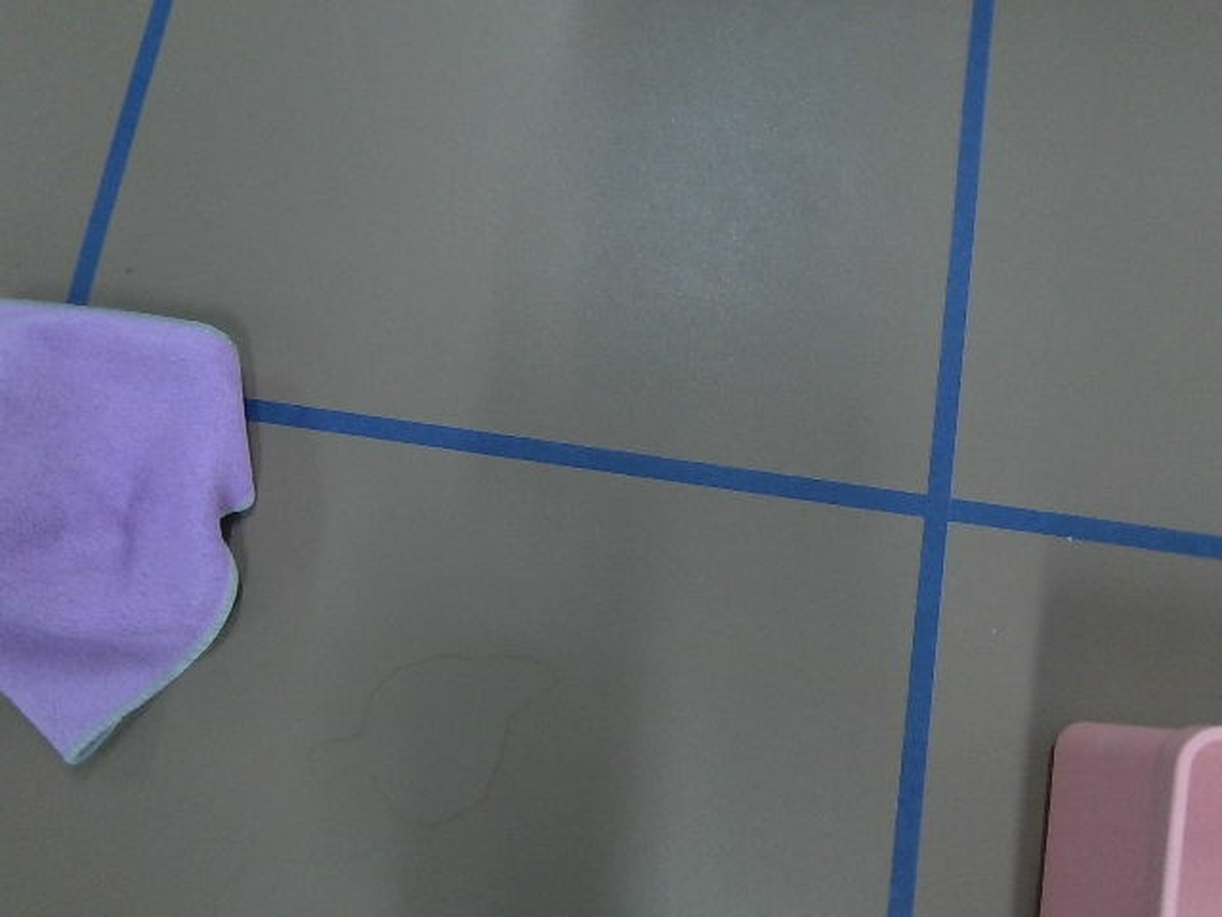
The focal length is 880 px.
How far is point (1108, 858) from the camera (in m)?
0.298
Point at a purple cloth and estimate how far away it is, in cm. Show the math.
Position in the image: (125, 453)
Opposite edges: (126, 314), (126, 713)
Apparent size = 713 − 314 = 399 px
True size ≈ 16.7 cm
Depth = focal length × true size ÷ apparent size = 880 × 16.7 ÷ 399 = 36.8 cm
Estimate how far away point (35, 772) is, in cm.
37.3
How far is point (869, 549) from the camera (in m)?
0.379
